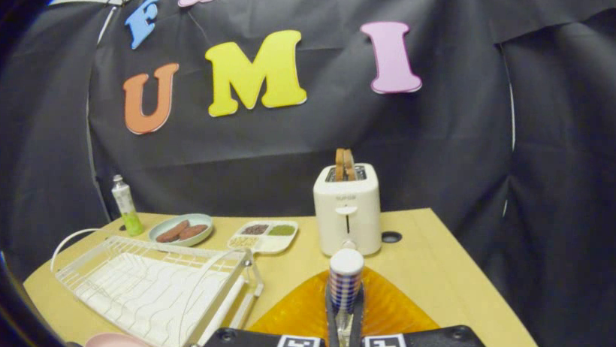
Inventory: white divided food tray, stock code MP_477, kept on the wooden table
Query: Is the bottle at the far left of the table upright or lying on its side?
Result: Standing upright
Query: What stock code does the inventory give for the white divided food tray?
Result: The stock code for the tray is MP_477.
Query: How far would I have to move to get from the point at pixel <308, 312> to the white divided tray at pixel <266, 235> in a straight line?
Result: Around 52.7 cm.
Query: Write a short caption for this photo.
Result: A gripper holds a blue and white striped object over a wooden table, with colourful letters on the black cloth behind.
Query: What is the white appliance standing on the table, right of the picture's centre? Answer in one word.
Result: Toaster
